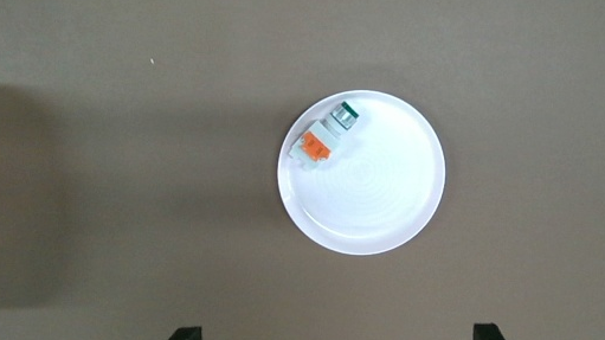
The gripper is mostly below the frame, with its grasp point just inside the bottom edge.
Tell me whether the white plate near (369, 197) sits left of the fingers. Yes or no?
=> no
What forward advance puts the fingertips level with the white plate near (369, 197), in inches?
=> approx. 14.0 inches
